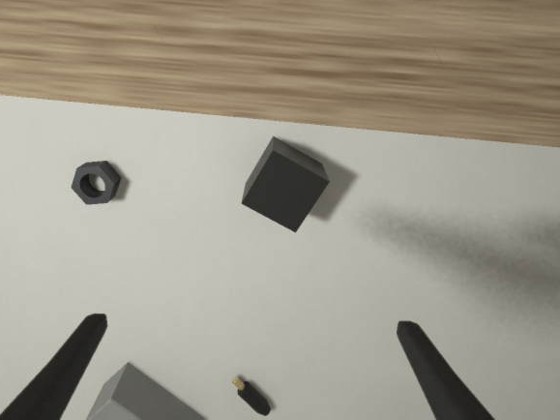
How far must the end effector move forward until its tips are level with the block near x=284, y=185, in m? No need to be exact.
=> 0.13 m.
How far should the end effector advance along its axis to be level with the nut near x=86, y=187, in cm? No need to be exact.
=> 16 cm.
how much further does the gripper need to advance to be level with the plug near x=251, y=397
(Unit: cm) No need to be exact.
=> 16 cm.
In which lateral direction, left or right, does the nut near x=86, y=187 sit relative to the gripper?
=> Left.
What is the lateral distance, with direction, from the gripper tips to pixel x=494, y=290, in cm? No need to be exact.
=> Right 17 cm.
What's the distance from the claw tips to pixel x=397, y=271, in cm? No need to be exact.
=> 20 cm.
